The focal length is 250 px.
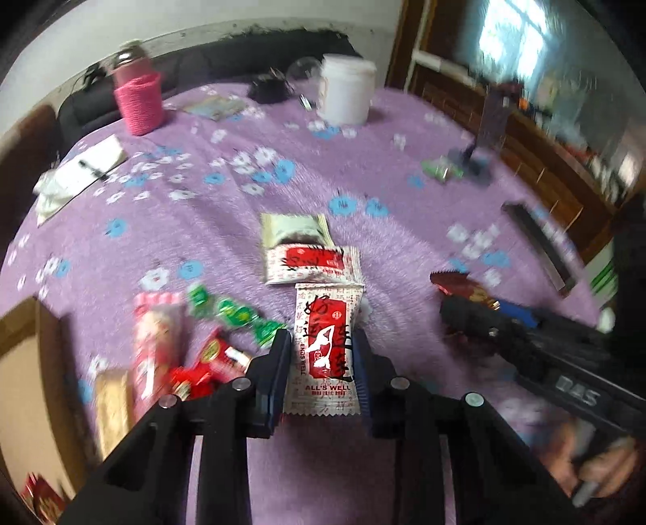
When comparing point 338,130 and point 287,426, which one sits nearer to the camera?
point 287,426

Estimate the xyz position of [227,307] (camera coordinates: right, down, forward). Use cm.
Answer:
(-5.8, 2.2, 14.4)

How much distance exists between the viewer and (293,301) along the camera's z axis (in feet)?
0.552

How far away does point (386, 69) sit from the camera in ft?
3.840

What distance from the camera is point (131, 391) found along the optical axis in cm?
10.3

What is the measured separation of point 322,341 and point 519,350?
0.287 feet

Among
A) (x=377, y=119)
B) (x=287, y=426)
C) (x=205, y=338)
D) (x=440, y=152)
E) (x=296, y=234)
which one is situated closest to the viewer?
(x=287, y=426)

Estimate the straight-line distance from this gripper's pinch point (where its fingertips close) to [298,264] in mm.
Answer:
56

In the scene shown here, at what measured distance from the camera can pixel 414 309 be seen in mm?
175

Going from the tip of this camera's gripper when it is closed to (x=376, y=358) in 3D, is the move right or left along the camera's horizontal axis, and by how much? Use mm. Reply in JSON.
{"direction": "right", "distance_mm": 23}

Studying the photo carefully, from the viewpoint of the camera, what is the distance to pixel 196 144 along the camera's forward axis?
10.82 inches

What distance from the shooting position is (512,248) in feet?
0.762

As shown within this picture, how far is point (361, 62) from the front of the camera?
28.2 centimetres

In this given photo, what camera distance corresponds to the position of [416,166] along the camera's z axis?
291 millimetres

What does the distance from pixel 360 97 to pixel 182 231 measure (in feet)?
1.009

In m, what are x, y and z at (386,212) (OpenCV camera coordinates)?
(0.058, -0.052, 0.211)

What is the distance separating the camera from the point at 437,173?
0.903 ft

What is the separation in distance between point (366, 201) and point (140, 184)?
255 millimetres

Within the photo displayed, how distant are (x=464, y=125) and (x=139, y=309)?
3.988 ft

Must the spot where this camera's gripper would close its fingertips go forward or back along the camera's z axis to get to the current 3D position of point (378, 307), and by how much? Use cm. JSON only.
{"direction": "forward", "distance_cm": 4.3}

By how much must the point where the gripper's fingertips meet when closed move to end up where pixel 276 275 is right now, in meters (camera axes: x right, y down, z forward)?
(-0.029, -0.032, 0.031)

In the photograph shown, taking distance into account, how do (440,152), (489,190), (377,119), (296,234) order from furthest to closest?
(377,119), (440,152), (489,190), (296,234)

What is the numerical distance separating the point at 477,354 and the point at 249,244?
20.1cm

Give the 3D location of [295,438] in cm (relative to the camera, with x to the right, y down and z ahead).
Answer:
(-1.5, 9.7, 12.0)

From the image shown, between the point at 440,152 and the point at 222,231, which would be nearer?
the point at 222,231

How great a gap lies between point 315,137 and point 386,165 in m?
0.104

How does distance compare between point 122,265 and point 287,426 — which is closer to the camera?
point 287,426
